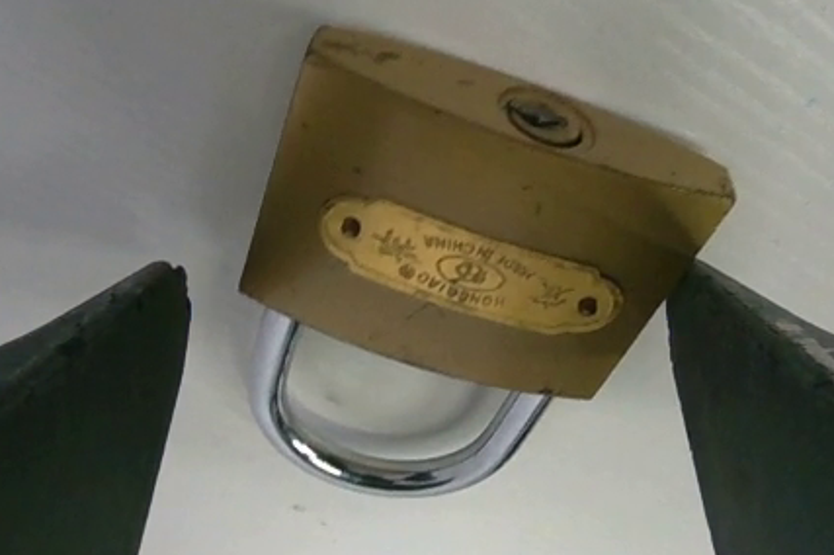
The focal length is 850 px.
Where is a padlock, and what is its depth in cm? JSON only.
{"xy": [489, 221], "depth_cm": 12.3}
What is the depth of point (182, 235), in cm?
15.5
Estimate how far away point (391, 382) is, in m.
0.17
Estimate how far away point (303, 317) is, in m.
0.14
